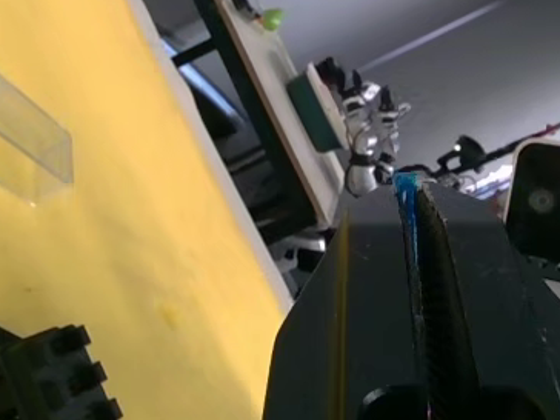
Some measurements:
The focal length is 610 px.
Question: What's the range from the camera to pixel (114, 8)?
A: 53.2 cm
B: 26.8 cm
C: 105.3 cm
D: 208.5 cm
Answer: A: 53.2 cm

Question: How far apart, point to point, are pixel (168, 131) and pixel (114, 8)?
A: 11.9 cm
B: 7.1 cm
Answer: A: 11.9 cm

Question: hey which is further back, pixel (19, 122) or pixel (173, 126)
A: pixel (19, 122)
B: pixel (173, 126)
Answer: B: pixel (173, 126)

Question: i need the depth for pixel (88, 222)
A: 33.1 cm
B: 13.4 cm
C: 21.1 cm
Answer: A: 33.1 cm

